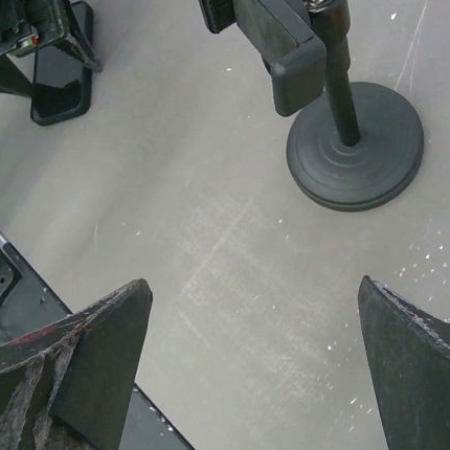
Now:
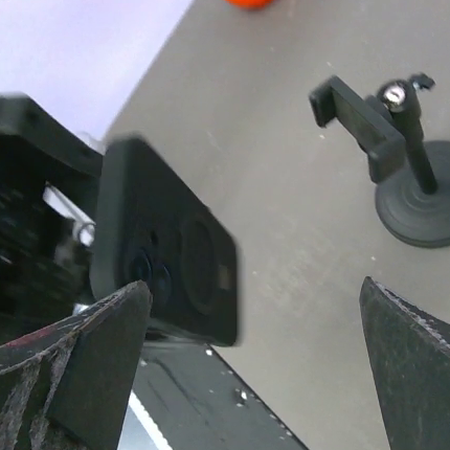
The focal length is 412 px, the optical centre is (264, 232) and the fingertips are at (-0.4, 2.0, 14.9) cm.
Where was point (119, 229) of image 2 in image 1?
out of view
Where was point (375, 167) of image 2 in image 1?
[281, 88]
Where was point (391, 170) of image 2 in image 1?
[305, 97]
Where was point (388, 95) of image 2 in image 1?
out of view
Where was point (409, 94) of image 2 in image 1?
out of view
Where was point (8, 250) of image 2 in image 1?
out of view
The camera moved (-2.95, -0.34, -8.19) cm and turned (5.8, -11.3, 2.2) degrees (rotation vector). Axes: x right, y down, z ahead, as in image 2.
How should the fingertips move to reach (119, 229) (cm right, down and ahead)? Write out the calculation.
Match in image 1: out of view, so can't triangulate
Depth by eye ~ 14.3 cm
Right of the camera = (x - centre x) * depth / focal length = (119 - 264) * 14.3 / 412 = -5.0 cm
Down from the camera = (y - centre y) * depth / focal length = (229 - 232) * 14.3 / 412 = -0.1 cm
From the fingertips = (right, down, depth) - fingertips = (-5.0, -0.1, 14.3) - (-0.4, 2.0, 14.9) = (-4.6, -2.1, -0.6) cm
Is that point where the fingertips would close? maybe
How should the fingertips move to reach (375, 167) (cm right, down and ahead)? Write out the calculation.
Match in image 1: (281, 88)
Lens distortion: small
Without the rotation = (281, 88) rotated by (-5.8, 11.3, -2.2) degrees = (358, 128)
Disparity in y = 128 - 167 = -39 px
Pixels from centre = 128 - 232 = -104 px
Depth = (focal length * move down - pixels from centre * move ahead) / disparity = (412 * (-0.34) - (-104) * (-8.19)) / (-39) = (-140.08 - 851.76) / (-39) = -991.84 / (-39) = 25.4 cm
Right of the camera = (x - centre x) * depth / focal length = (375 - 264) * 25.4 / 412 = 6.8 cm
Down from the camera = (y - centre y) * depth / focal length = (167 - 232) * 25.4 / 412 = -4.0 cm
From the fingertips = (right, down, depth) - fingertips = (6.8, -4.0, 25.4) - (-0.4, 2.0, 14.9) = (7.2, -6.0, 10.5) cm
Is that point where the fingertips would close? no
